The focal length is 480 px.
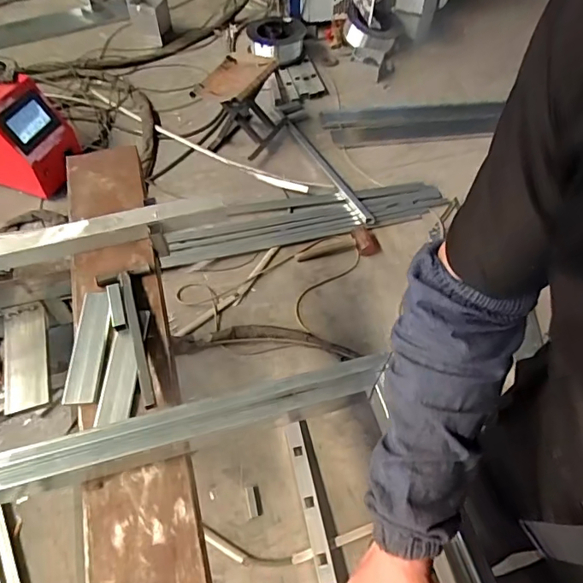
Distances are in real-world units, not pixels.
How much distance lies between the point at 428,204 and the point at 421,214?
0.06 m

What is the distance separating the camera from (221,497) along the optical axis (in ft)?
4.18

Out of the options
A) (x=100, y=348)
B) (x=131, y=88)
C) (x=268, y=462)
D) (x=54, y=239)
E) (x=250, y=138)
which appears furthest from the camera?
(x=131, y=88)

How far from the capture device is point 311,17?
2.29m

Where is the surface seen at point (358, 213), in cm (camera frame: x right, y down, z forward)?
(24.9, -29.0, 176.7)

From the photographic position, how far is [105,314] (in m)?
0.80

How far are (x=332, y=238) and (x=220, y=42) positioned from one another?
1.40m

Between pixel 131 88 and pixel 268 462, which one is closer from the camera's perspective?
pixel 268 462

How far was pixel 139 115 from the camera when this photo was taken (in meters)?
2.11

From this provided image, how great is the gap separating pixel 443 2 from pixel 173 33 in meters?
1.32

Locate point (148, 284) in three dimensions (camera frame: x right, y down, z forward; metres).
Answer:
(-0.253, -0.013, 0.842)

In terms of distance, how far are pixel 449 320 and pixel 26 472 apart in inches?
21.25

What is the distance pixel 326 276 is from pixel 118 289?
93.6cm

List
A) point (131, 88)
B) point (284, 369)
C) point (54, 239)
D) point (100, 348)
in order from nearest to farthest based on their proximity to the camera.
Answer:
point (100, 348) → point (54, 239) → point (284, 369) → point (131, 88)

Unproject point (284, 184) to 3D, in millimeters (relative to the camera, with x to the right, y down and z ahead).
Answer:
(-28, -417, 1853)

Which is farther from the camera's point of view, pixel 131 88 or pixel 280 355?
pixel 131 88

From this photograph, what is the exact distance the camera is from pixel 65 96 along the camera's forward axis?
2195 millimetres

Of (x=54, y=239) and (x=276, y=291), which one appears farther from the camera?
(x=276, y=291)

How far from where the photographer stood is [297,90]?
2.23 metres

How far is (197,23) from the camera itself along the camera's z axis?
2.52 m

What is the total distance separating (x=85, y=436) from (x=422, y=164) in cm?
172.5

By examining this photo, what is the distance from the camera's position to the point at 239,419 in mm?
640

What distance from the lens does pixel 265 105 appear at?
2118 mm
